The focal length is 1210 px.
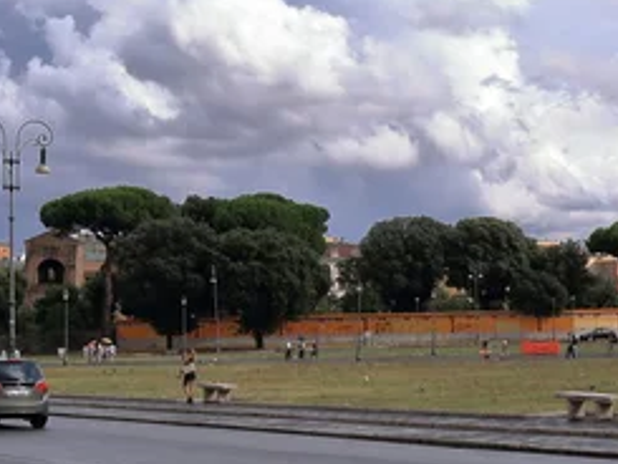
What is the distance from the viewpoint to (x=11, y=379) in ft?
85.9

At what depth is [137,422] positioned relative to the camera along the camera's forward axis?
1083 inches

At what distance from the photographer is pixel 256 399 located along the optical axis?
34490 mm

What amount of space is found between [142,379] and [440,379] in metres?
14.2

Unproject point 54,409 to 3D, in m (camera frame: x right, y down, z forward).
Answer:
(-6.94, 4.88, 33.39)

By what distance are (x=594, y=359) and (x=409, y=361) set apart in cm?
969

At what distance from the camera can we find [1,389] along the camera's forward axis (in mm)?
25977

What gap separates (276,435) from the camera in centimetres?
2287

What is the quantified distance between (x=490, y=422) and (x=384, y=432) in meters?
2.75

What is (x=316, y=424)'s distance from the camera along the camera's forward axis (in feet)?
80.1

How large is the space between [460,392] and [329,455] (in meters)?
17.5

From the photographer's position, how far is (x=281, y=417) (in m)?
27.1

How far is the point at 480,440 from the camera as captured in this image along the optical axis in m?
19.7

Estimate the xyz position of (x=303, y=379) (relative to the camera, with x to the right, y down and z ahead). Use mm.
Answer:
(-184, 5788, 47278)

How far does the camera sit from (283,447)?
63.8ft

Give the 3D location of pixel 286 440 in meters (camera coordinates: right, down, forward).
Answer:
(-0.40, 3.70, 21.41)
